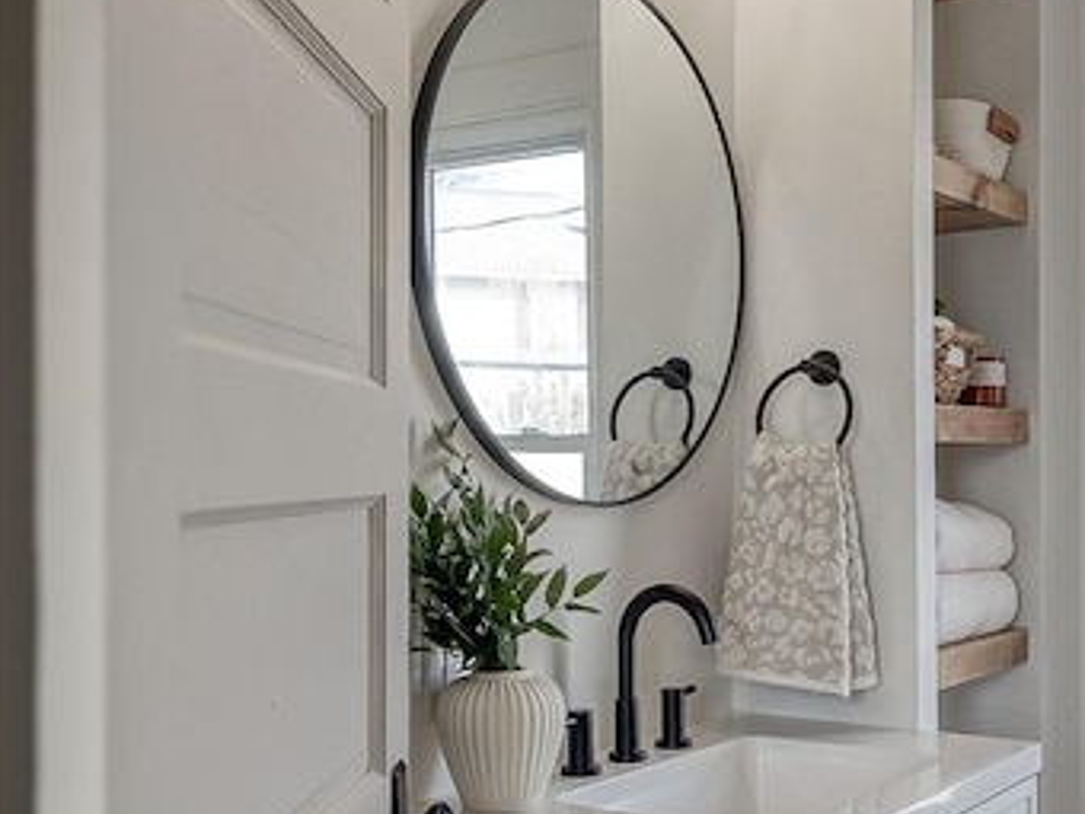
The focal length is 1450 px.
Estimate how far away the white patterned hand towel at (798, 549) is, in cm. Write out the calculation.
Edges: (821, 445), (795, 690)
Actual span ≈ 35.3 cm
Span in pixels = sqrt((821 - 795)^2 + (690 - 445)^2) = 246 px
Distance = focal length * actual span / span in pixels = 1450 * 35.3 / 246 = 208.1 cm
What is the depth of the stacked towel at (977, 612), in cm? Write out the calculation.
Edges: (935, 607), (1019, 607)
Actual span ≈ 13.8 cm
Span in pixels = 1019 - 935 = 84 px
Distance = focal length * actual span / span in pixels = 1450 * 13.8 / 84 = 238.2 cm
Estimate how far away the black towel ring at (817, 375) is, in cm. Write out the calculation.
Edges: (754, 414), (855, 414)
Actual span ≈ 14.9 cm
Span in pixels = 855 - 754 = 101 px
Distance = focal length * actual span / span in pixels = 1450 * 14.9 / 101 = 213.9 cm
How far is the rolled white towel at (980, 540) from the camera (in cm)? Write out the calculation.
Edges: (935, 535), (1014, 535)
Actual span ≈ 13.2 cm
Span in pixels = 1014 - 935 = 79 px
Distance = focal length * actual span / span in pixels = 1450 * 13.2 / 79 = 242.3 cm
